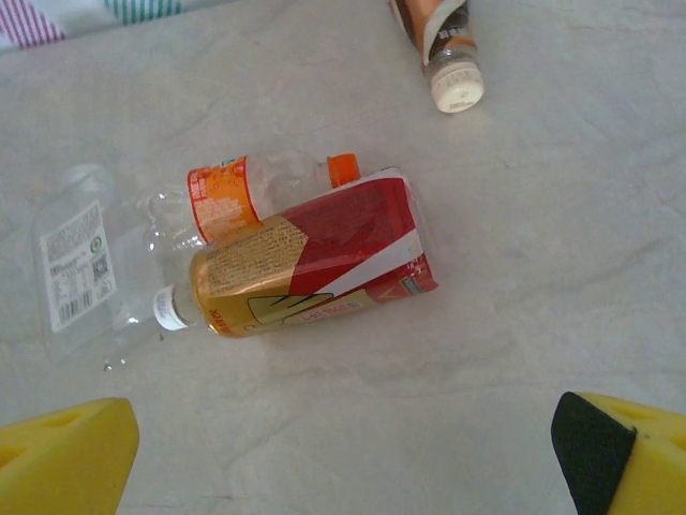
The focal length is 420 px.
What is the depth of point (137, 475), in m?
0.294
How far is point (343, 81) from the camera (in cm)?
33.6
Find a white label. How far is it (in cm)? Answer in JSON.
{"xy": [77, 262], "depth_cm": 30.7}
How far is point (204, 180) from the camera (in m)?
0.277
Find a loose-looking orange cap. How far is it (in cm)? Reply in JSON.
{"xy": [344, 171], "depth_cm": 27.3}
